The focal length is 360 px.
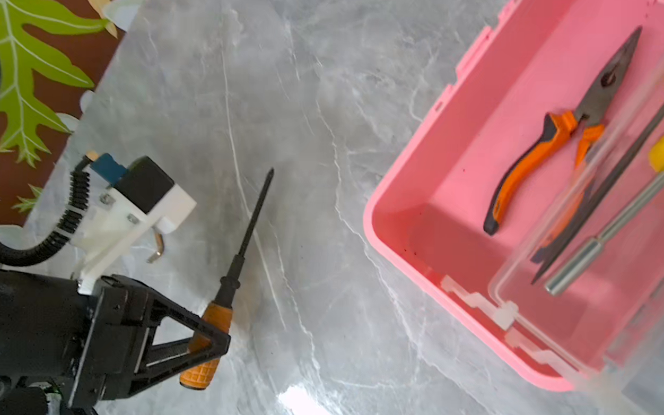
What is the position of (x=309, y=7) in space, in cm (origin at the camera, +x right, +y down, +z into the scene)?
(-2.2, -20.3, 42.5)

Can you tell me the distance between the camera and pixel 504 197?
25.0 cm

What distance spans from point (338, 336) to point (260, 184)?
171 millimetres

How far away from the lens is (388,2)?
0.377 metres

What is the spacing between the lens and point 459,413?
0.783 feet

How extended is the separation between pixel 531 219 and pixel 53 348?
0.317 meters

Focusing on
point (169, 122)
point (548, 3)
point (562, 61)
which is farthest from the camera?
point (169, 122)

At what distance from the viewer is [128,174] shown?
258 millimetres

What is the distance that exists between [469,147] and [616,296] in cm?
14.4

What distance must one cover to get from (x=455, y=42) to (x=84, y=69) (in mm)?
577

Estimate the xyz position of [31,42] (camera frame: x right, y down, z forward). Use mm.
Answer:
(-412, -208, 567)

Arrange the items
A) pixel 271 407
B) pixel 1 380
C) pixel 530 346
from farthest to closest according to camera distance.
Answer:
pixel 271 407 → pixel 1 380 → pixel 530 346

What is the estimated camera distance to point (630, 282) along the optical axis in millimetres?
213

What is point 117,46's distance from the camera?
25.46 inches

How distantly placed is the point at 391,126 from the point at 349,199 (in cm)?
7.3

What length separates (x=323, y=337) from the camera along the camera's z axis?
0.304 m

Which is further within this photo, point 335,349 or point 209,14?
point 209,14

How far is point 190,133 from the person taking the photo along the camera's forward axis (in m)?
0.458

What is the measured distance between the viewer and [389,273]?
0.294 meters

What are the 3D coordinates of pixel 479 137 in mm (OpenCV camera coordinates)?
(120, -52, 287)

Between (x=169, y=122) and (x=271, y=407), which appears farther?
(x=169, y=122)

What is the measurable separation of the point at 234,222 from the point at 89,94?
42.0 cm

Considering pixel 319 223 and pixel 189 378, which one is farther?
pixel 319 223
